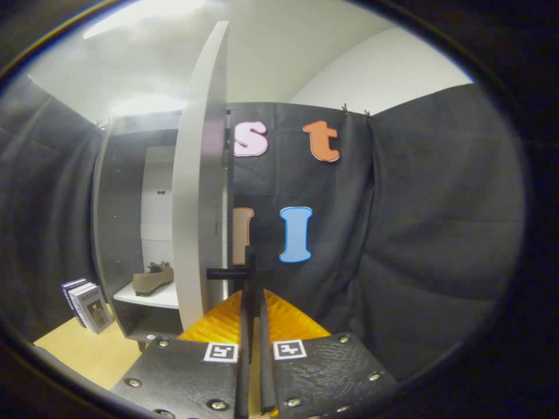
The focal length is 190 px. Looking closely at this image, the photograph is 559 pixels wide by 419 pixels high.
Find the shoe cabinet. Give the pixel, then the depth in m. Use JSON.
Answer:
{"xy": [110, 221], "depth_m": 0.392}

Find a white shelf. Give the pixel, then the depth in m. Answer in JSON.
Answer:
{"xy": [154, 299], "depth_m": 0.386}

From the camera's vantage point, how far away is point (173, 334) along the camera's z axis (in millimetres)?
432

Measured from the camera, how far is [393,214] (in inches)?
27.64

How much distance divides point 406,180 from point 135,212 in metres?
1.07

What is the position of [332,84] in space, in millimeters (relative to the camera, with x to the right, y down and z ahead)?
(447, -1084, 1110)

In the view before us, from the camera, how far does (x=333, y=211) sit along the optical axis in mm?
829

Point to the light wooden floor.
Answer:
(89,349)

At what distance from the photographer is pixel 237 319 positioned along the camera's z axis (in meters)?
0.09

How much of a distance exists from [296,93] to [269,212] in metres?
1.73

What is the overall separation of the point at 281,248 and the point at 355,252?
1.162 ft

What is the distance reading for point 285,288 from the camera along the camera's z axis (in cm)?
82.3

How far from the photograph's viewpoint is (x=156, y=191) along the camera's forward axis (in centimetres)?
63.7

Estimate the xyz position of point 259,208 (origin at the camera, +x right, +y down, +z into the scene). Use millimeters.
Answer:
(-83, -7, 819)

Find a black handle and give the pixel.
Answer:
(250, 262)

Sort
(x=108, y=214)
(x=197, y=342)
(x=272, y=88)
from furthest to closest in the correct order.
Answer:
(x=272, y=88) → (x=108, y=214) → (x=197, y=342)

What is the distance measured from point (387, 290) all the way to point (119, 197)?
1093 millimetres

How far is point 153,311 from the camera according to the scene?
54.8 centimetres

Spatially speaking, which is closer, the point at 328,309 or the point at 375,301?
the point at 375,301

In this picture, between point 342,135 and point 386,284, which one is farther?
point 342,135

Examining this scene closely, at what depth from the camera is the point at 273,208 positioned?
822 millimetres
